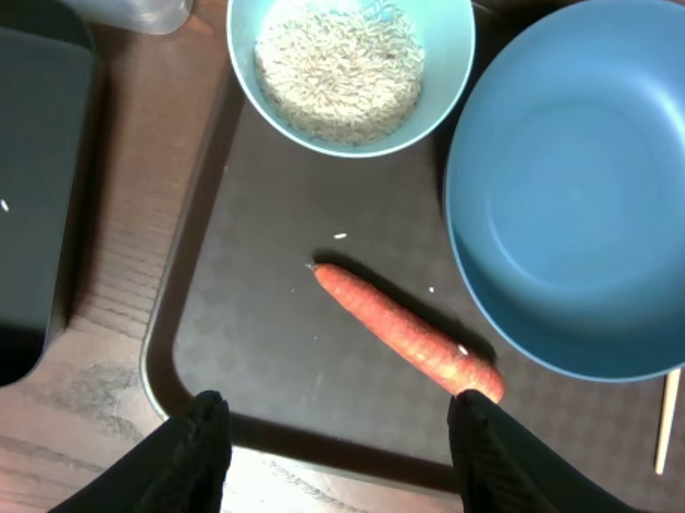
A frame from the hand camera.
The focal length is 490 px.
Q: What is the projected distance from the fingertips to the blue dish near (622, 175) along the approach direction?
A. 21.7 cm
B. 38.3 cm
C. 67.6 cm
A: A
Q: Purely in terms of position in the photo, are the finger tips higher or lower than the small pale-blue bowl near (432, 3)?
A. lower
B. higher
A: A
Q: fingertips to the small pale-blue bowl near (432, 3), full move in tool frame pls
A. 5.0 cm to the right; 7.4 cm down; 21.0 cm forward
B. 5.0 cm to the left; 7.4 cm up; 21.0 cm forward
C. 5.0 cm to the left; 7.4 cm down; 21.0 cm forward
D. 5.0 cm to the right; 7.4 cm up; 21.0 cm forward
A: D
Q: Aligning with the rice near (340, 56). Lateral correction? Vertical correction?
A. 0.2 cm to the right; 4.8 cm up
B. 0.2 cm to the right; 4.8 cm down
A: A
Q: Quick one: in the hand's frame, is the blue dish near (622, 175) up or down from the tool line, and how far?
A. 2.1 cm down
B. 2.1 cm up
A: A
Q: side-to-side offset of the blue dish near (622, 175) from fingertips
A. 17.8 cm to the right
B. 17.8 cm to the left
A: A
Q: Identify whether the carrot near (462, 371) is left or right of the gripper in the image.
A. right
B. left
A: A
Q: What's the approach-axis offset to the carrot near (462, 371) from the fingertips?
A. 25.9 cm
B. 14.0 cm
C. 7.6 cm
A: B
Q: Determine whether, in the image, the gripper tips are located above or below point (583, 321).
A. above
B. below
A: B
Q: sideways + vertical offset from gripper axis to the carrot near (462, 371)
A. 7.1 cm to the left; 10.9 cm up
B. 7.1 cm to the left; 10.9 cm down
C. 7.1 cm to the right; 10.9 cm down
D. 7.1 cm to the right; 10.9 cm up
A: C
